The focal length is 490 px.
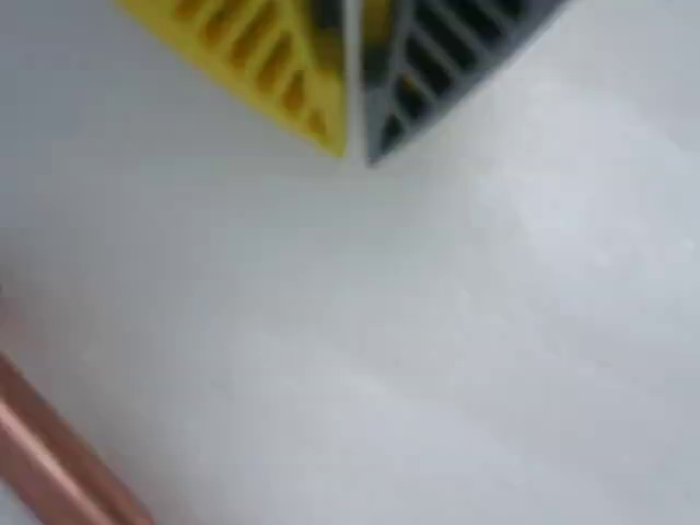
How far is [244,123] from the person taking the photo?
0.491 ft

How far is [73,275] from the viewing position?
0.146 metres

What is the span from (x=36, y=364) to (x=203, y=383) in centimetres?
4.9

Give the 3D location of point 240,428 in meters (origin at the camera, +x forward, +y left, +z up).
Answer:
(0.144, 0.032, -0.048)

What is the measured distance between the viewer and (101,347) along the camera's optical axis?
0.144 meters

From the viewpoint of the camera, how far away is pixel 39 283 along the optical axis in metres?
0.145

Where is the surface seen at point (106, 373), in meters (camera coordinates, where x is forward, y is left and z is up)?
(0.144, 0.071, -0.032)

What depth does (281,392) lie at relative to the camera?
0.145 metres

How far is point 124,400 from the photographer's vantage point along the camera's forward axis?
0.144m

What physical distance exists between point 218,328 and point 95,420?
43mm

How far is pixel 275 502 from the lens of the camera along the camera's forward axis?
142 millimetres

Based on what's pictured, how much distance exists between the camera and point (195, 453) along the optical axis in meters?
0.143
